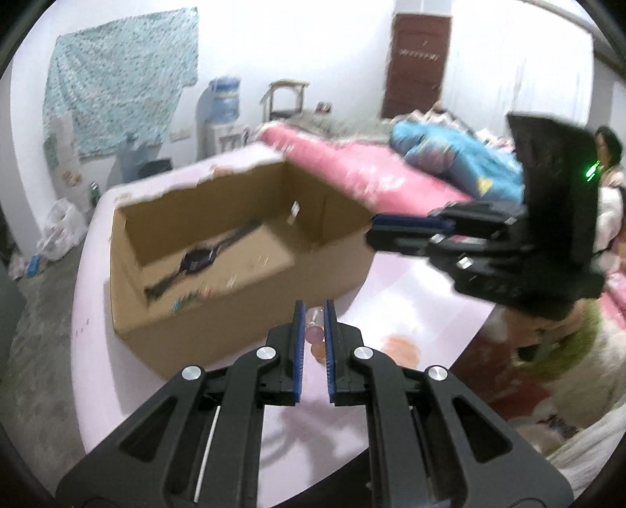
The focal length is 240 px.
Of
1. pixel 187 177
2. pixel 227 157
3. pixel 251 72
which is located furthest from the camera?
pixel 251 72

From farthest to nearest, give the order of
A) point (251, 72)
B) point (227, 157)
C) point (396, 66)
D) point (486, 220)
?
1. point (396, 66)
2. point (251, 72)
3. point (227, 157)
4. point (486, 220)

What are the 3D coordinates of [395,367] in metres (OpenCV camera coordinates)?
(0.027, 0.040, 0.069)

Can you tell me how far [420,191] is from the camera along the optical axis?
0.533 metres

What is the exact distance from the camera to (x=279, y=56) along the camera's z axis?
1.640m

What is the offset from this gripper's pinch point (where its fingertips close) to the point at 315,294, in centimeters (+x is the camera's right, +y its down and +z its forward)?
(0.1, 1.9, 14.7)

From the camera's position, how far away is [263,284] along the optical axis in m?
0.202

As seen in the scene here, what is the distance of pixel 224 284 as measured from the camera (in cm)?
31.6

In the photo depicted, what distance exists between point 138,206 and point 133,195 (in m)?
0.321

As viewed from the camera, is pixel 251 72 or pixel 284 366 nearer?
pixel 284 366

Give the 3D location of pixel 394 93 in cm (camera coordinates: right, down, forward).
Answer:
(100.8, -196.3, 246.2)

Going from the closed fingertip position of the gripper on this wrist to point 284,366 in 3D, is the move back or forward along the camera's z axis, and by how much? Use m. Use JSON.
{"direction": "back", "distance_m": 0.055}

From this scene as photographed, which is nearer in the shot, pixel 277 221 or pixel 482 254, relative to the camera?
pixel 482 254

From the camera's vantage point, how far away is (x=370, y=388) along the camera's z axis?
65 mm

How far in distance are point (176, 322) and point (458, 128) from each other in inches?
47.72

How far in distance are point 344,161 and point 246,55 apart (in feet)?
5.780

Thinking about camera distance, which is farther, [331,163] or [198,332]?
[331,163]

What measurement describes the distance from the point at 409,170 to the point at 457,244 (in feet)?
2.101

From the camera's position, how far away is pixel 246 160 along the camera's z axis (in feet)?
2.155

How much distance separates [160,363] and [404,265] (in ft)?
1.174

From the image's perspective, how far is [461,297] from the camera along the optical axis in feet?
1.033

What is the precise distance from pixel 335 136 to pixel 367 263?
0.597 meters

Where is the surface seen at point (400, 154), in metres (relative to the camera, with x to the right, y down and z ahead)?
(0.327, -0.359, 0.831)

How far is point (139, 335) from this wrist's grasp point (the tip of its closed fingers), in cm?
14.5

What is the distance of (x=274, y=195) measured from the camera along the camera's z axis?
1.399 feet

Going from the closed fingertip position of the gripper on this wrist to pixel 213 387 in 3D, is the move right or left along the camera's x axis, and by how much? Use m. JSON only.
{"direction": "left", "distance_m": 0.033}

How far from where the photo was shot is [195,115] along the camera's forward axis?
1.574 m
